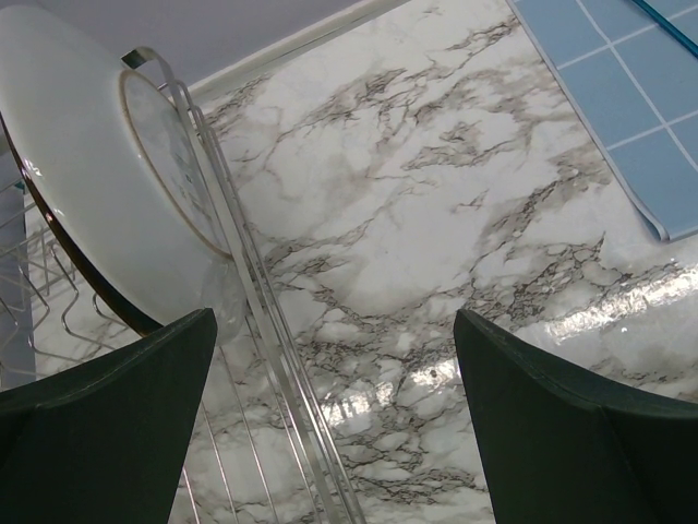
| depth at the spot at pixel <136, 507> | 0.097 m |
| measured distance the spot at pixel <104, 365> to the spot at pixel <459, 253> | 0.279 m |
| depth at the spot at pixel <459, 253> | 0.335 m |
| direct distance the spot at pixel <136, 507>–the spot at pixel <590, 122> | 0.376 m |
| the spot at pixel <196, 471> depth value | 0.345 m |
